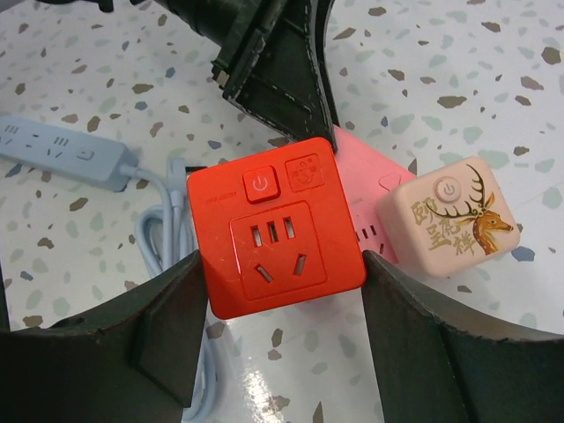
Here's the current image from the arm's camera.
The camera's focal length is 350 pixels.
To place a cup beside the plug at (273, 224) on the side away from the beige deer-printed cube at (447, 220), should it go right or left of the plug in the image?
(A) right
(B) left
B
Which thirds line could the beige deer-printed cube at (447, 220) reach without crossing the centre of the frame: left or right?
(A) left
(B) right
B
